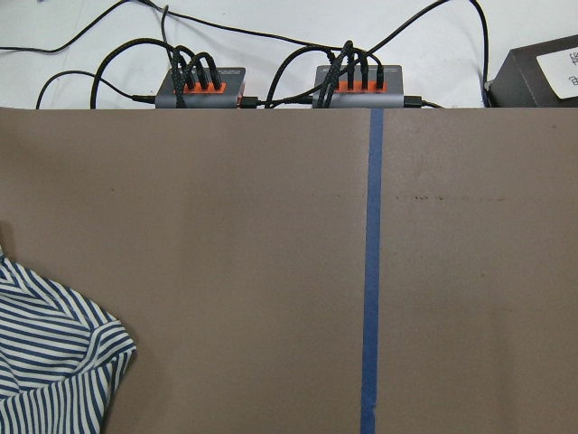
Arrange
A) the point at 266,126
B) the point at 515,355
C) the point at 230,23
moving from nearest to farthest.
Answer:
the point at 515,355
the point at 266,126
the point at 230,23

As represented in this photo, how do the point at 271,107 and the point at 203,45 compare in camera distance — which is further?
the point at 203,45

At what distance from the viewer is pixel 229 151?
13.70 inches

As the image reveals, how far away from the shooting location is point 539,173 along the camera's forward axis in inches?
12.32

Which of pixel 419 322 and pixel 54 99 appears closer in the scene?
pixel 419 322

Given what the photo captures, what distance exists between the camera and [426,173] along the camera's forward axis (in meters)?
0.323

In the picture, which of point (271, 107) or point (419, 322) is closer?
point (419, 322)

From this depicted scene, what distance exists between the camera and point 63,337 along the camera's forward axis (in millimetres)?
306

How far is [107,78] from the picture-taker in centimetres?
52.1

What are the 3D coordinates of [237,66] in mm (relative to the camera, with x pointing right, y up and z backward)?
(-63, 180, -504)

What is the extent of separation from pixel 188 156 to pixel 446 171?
20.9 cm

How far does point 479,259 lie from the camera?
29.8 centimetres

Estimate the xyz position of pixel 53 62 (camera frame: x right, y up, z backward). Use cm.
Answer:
(-30.7, 19.8, -54.1)

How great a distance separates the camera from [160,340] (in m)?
0.304

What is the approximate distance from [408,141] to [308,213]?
0.100 m

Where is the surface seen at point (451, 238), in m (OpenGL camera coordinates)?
(0.117, -0.016, -0.305)

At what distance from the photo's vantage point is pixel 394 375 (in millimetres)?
279

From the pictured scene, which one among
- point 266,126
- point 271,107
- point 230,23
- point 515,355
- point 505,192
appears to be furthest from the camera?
point 230,23

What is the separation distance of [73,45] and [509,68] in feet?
1.719

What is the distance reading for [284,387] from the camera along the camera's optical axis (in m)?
0.284

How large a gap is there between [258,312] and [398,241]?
115 mm

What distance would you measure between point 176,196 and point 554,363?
295 millimetres

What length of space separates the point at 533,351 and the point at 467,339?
0.137 feet
